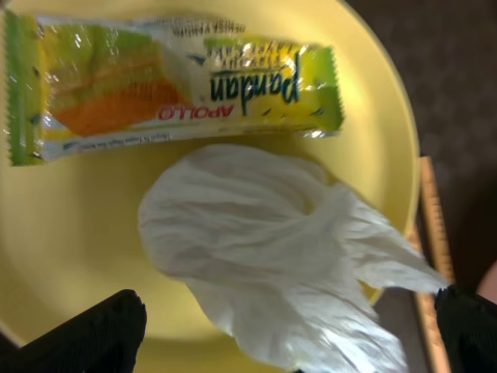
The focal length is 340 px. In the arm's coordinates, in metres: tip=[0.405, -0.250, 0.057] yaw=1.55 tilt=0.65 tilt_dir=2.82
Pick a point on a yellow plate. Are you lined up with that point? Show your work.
Yellow plate: at (49, 250)
Spot straight below the gripper: (266, 290)
Error right in the picture ≈ -0.082 m
Error up in the picture ≈ 0.013 m
Picture right, in the arm's axes = (cos(yaw), sin(yaw)) = (cos(1.55), sin(1.55)) = (0.021, 1.000)
Picture up, in the arm's axes = (-sin(yaw), cos(yaw)) = (-1.000, 0.021)
Move = error right × picture right + error up × picture up = -0.082 × (0.021, 1.000) + 0.013 × (-1.000, 0.021) = (-0.015, -0.082) m
Goal = tip + move = (0.405, -0.250) + (-0.015, -0.082) = (0.390, -0.332) m
Distance to move = √((-0.015)² + (-0.082)²) = 0.083 m
Lined up (within 0.02 m)? 0.083 ≥ 0.02, so no
